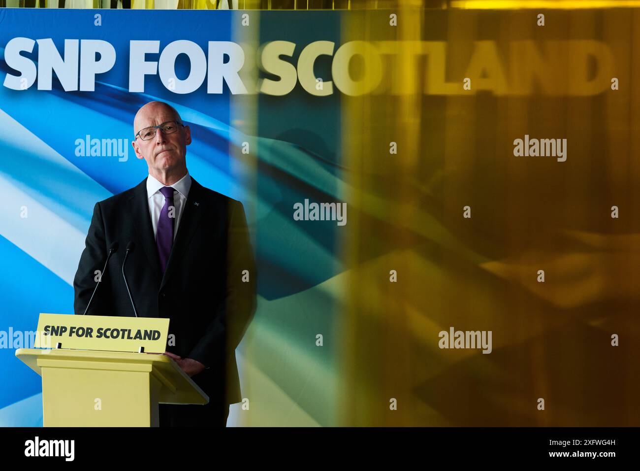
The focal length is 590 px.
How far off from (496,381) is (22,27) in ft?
9.90

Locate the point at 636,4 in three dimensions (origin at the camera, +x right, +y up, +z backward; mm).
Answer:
(1617, 1182, -3041)

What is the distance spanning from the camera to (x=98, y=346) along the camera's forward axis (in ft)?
7.47

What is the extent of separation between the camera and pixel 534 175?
307cm

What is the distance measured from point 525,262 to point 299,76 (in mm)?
1500

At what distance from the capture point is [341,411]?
3.04 m

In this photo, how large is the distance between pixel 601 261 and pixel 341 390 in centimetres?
149

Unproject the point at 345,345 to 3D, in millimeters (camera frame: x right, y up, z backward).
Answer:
(132, -559, -3035)

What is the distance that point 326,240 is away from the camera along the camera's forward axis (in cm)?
304

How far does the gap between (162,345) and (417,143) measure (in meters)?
1.64

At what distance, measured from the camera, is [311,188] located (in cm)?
303

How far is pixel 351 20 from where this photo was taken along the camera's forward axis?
10.0 ft

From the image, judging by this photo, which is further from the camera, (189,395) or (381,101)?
(381,101)

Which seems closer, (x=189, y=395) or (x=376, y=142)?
(x=189, y=395)

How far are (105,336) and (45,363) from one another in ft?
0.84

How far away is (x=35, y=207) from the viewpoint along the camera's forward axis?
119 inches

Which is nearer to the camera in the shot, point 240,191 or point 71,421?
point 71,421

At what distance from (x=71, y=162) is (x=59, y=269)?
0.54m

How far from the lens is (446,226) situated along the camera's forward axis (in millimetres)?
3045

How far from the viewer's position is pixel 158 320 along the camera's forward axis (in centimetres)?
235

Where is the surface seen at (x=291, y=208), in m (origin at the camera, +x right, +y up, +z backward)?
(-0.14, 0.14, -3.03)
